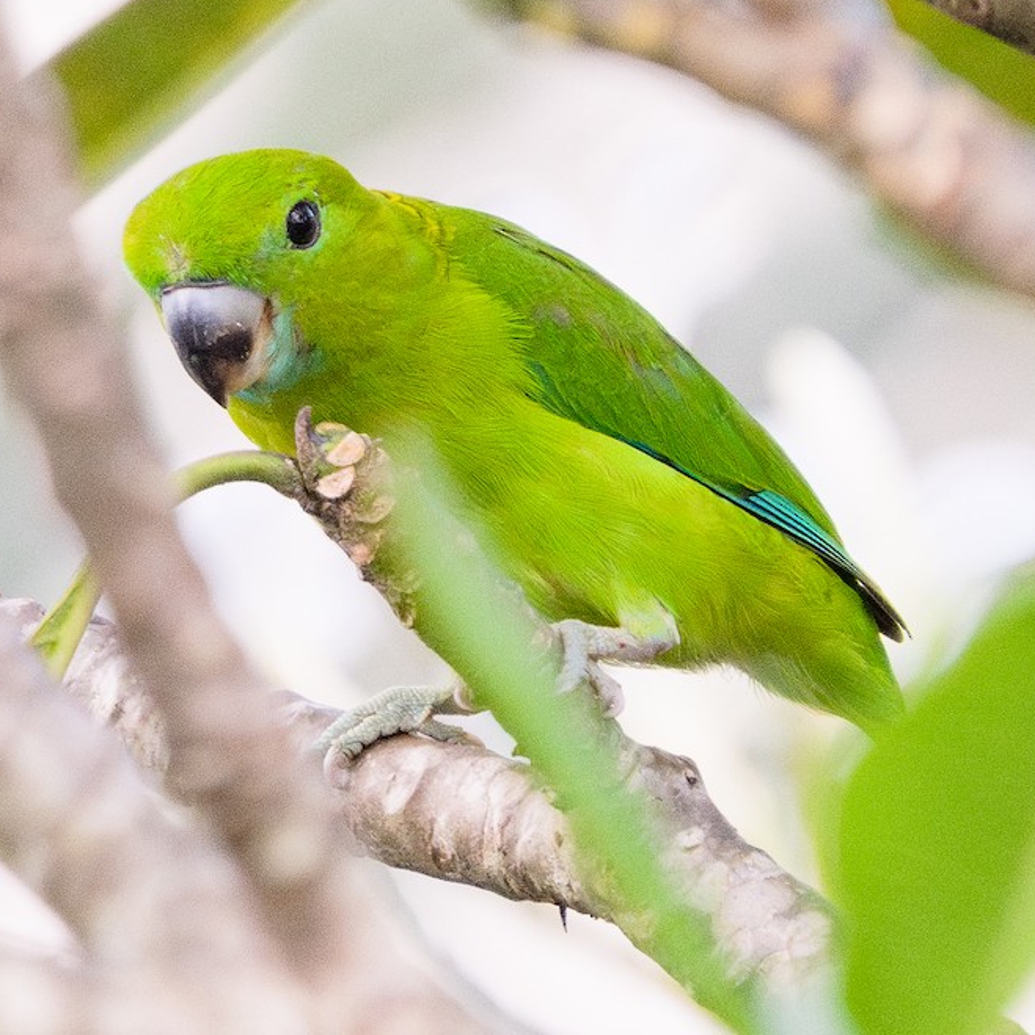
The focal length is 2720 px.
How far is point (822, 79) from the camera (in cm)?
38.3
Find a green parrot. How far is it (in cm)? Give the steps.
Pixel: (520, 421)
Opposite edges: (164, 184), (899, 698)
Apparent size = sqrt((899 - 164)**2 + (698 - 184)**2) = 897 px
Real size ~ 13.9 cm
Distance = focal length * real size / apparent size = 2720 * 13.9 / 897 = 42.1 cm
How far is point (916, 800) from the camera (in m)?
0.212
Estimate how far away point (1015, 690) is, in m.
0.210
